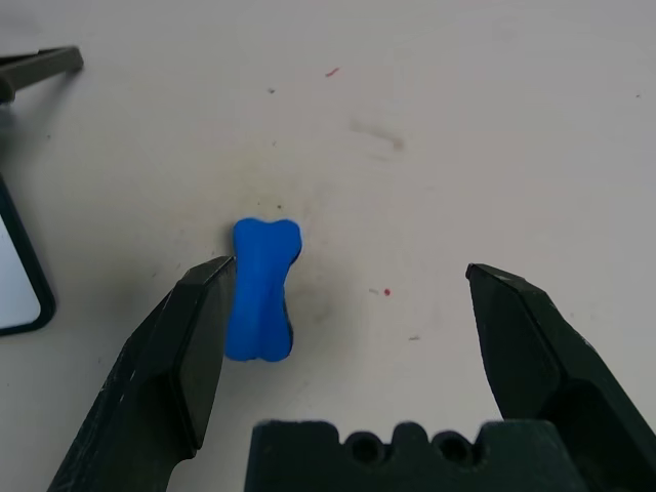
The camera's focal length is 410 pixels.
- depth to the eraser at (x=262, y=290): 17.9 cm
- the point at (x=589, y=259) depth from viewpoint: 19.6 cm
- the point at (x=22, y=218) observed depth: 21.0 cm
- estimated 3D distance, the eraser at (x=262, y=290) to the point at (x=325, y=287): 3.2 cm
- nearer to lens (the point at (x=84, y=333) / the point at (x=484, y=96)): The point at (x=84, y=333)
